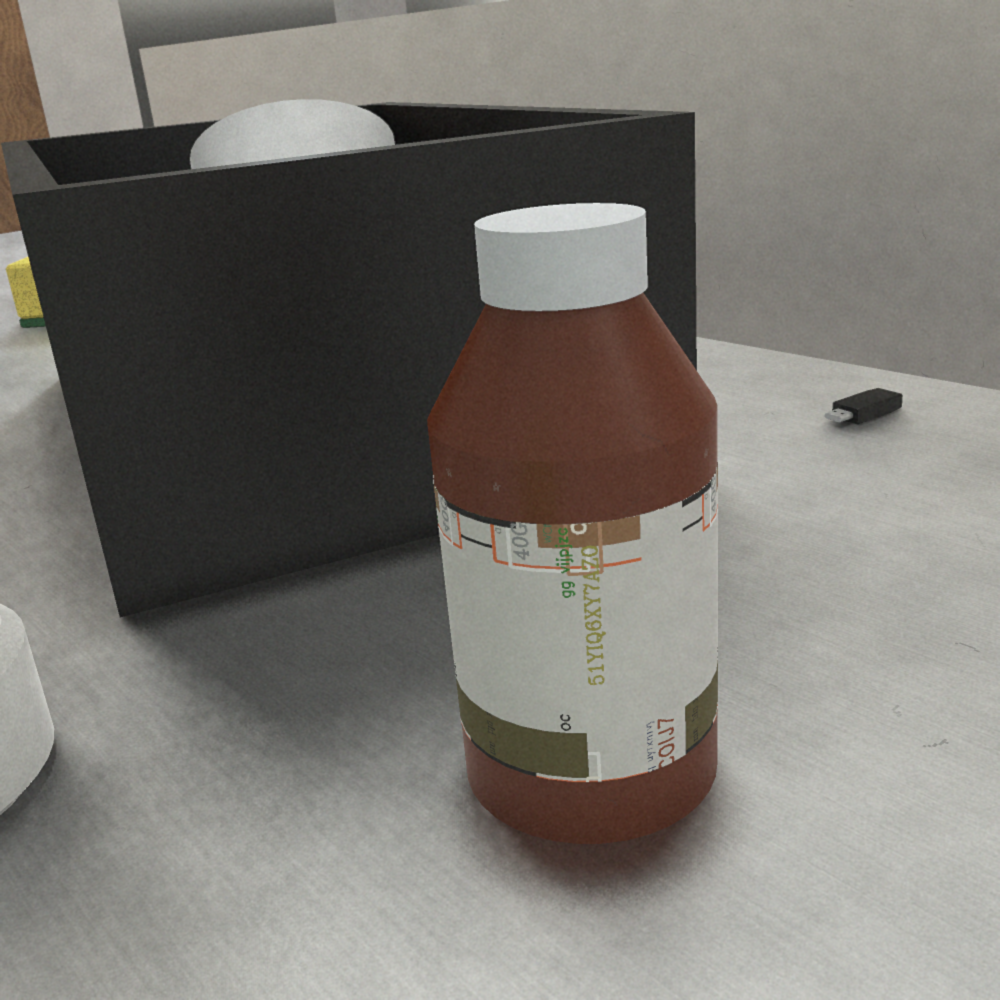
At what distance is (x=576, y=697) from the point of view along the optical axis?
194 millimetres

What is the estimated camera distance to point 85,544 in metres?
0.36

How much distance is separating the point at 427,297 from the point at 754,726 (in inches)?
6.19

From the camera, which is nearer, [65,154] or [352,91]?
[65,154]

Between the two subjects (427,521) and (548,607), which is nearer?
(548,607)

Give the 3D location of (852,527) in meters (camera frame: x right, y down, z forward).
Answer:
(0.108, 0.008, 0.325)

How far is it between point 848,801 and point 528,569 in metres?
0.09

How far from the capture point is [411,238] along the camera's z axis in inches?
12.14

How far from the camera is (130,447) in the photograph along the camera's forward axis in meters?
0.29

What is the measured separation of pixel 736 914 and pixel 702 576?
60mm

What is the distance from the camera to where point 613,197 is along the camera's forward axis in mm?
331

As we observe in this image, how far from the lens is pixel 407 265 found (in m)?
0.31

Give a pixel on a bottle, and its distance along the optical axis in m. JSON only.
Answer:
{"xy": [579, 535], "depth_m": 0.181}

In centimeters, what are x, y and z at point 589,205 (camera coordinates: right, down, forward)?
(1.7, -5.4, 19.6)

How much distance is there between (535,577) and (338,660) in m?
0.11

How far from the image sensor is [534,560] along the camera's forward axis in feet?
0.60

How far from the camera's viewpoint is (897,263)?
0.60 metres

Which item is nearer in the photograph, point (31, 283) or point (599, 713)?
point (599, 713)
